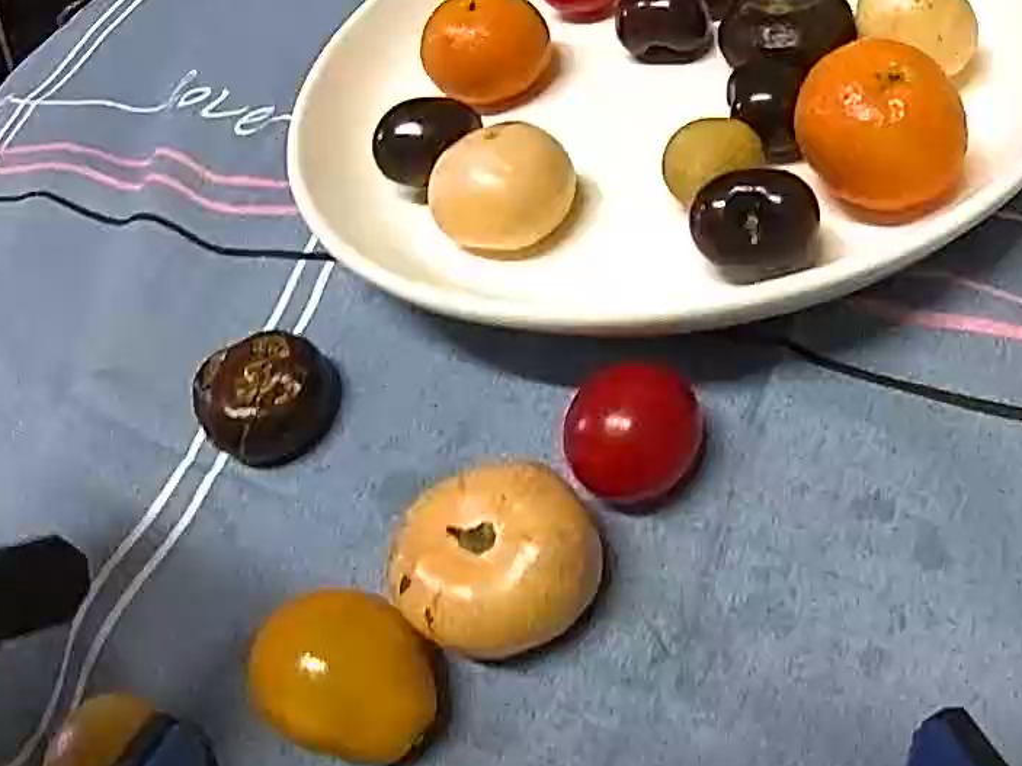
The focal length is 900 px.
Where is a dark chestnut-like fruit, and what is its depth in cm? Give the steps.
Pixel: (265, 397)
Edges: (215, 448), (315, 348)
Size in the image = sqrt((315 - 215)^2 + (448 - 348)^2) = 141 px
Physical size ≈ 4.1 cm
Depth = focal length * physical size / size in the image = 900 * 4.1 / 141 = 26.2 cm
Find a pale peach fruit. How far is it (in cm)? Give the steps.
Pixel: (495, 560)
Edges: (407, 621), (586, 501)
Size in the image = sqrt((586 - 407)^2 + (621 - 501)^2) = 216 px
Physical size ≈ 4.6 cm
Depth = focal length * physical size / size in the image = 900 * 4.6 / 216 = 19.2 cm
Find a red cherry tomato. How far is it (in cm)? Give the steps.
Pixel: (634, 432)
Edges: (580, 487), (686, 381)
Size in the image = sqrt((686 - 580)^2 + (487 - 381)^2) = 150 px
Physical size ≈ 3.3 cm
Depth = focal length * physical size / size in the image = 900 * 3.3 / 150 = 19.8 cm
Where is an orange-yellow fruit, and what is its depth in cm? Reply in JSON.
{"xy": [346, 676], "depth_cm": 17.8}
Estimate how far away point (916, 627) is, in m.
0.174
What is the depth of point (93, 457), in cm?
27.2
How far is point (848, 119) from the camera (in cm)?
20.1
